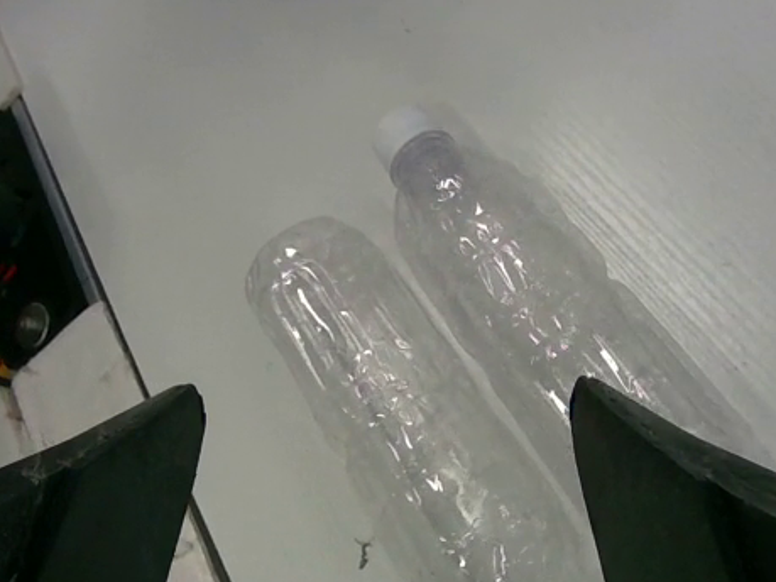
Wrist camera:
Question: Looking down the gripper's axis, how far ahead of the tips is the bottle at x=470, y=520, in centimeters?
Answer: 2.1

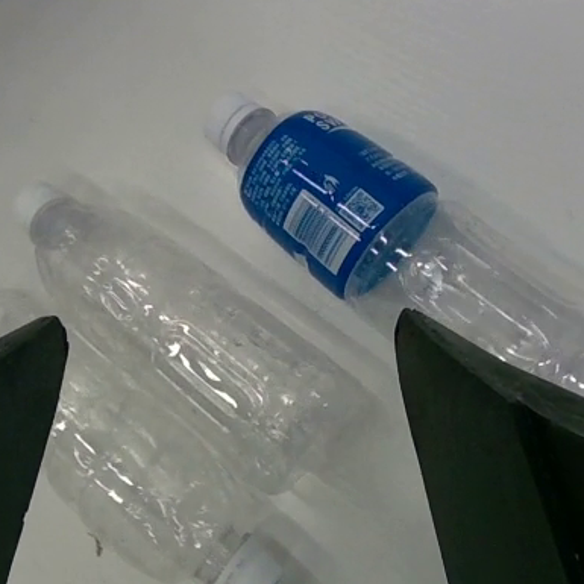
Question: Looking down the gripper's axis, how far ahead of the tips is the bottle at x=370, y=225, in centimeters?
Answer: 7.8

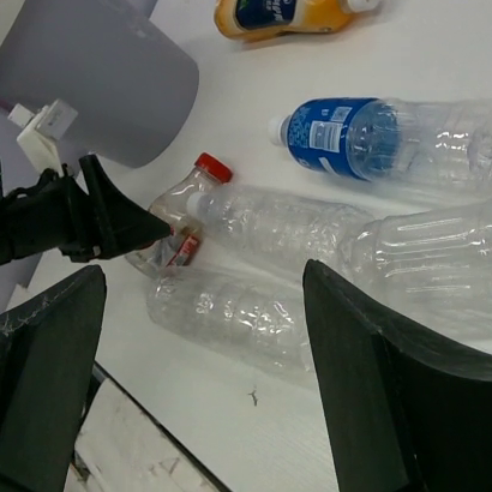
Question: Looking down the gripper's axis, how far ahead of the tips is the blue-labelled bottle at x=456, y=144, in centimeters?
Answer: 17.1

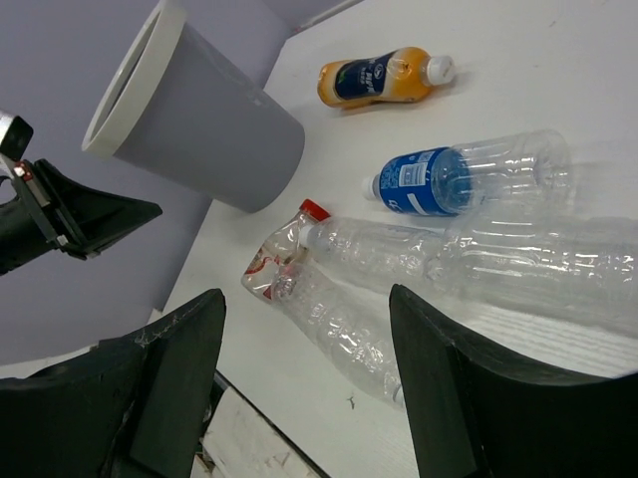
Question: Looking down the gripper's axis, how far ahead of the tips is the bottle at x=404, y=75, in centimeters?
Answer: 36.6

